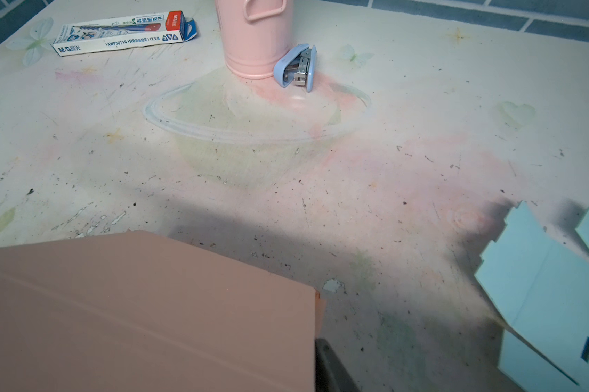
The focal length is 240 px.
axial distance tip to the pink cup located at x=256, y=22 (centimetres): 25.1
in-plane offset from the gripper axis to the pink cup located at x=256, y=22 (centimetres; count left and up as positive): (+0.6, +14.9)
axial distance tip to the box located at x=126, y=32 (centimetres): 35.5
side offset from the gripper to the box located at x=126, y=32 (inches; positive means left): +7.7
